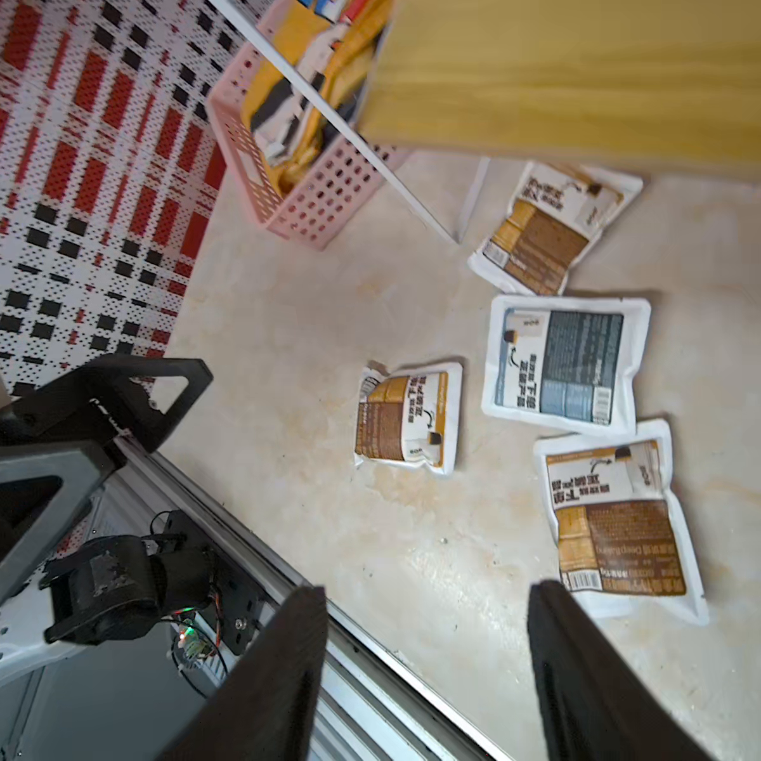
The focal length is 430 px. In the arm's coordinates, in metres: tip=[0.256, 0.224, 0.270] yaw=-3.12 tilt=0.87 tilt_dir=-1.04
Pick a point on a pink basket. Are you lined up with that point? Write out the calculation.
Pink basket: pixel (313, 212)
Spot straight below the gripper: (596, 541)
Offset right in the picture: about -0.254 m
Offset up in the picture: about 0.305 m
Picture right, in the arm's axes = (cos(yaw), sin(yaw)) = (cos(-3.12), sin(-3.12)) = (-1.000, -0.022)
Picture up, in the arm's axes = (-sin(yaw), cos(yaw)) = (0.022, -1.000)
Move = offset right * picture right + offset up * picture up = -0.254 * (-1.000, -0.022) + 0.305 * (0.022, -1.000) = (0.261, -0.299) m
Target = tip + move = (0.256, 0.224) + (0.261, -0.299) = (0.517, -0.075) m
Length of the move = sqrt(0.261^2 + (-0.299)^2) = 0.397 m
Lined up (within 0.02 m)? 0.397 >= 0.02, so no
